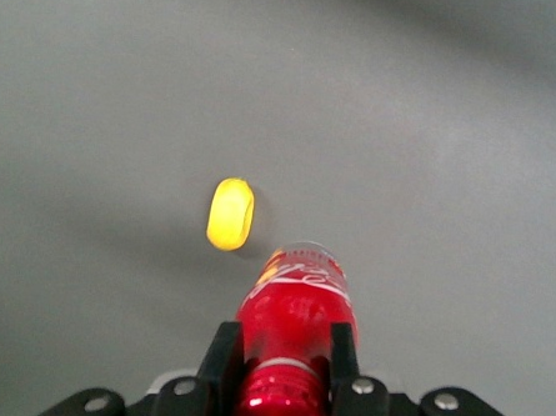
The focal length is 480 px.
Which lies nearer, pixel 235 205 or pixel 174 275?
pixel 235 205

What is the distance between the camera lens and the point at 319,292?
0.582 ft

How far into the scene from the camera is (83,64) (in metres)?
0.569

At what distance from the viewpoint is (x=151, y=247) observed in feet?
1.937

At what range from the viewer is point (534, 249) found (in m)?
0.545

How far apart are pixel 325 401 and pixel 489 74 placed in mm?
502

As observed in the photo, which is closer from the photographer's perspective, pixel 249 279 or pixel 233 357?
pixel 233 357

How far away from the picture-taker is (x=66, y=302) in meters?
0.611

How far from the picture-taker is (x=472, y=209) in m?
0.546

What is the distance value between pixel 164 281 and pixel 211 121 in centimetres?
20.1

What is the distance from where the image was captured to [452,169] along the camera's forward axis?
0.543m

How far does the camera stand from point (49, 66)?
1.881ft

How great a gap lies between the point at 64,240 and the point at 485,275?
0.505 meters

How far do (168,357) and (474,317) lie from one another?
0.373m

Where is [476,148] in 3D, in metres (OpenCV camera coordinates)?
(0.228, -0.069, 0.537)

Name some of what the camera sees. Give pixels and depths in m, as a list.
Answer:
- coke bottle (285,364): 0.132 m

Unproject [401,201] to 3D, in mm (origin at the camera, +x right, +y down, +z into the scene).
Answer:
(144, -7, 553)

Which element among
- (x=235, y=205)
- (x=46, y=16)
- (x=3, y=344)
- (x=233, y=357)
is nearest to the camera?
(x=233, y=357)
